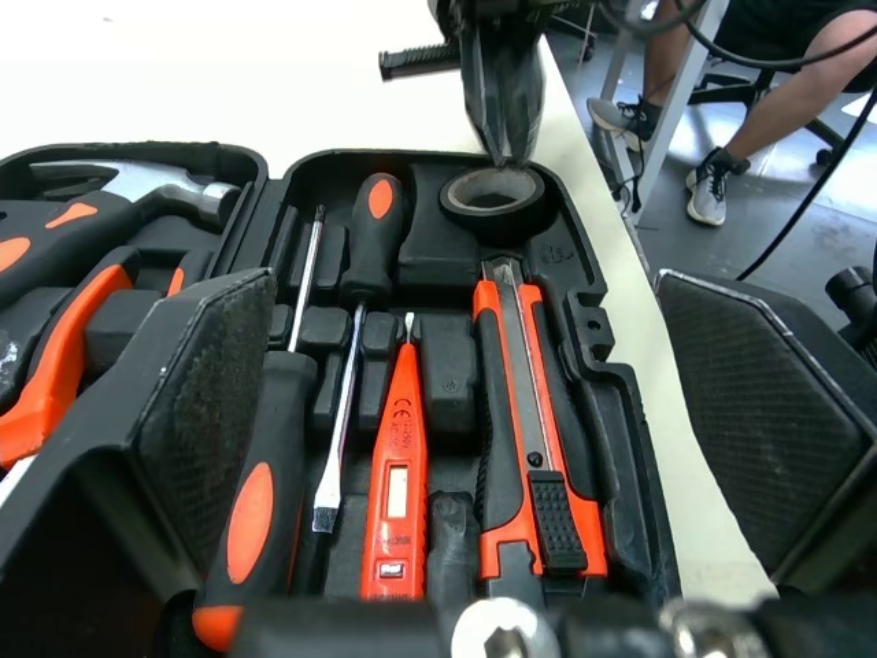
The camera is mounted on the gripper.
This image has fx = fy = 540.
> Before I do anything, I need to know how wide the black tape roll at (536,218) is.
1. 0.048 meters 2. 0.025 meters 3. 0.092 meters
1
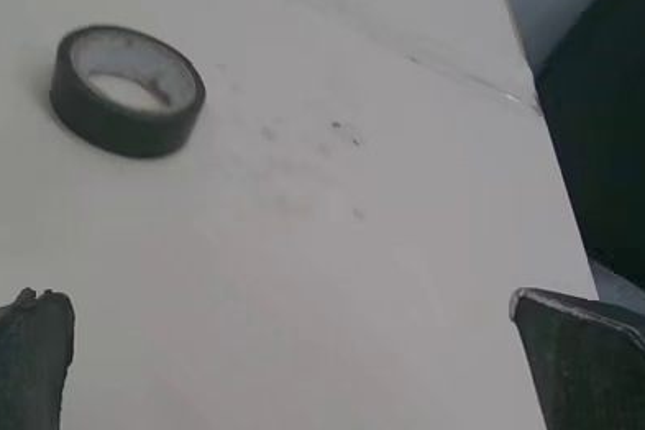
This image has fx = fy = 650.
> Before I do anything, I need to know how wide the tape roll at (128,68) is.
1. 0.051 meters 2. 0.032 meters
1
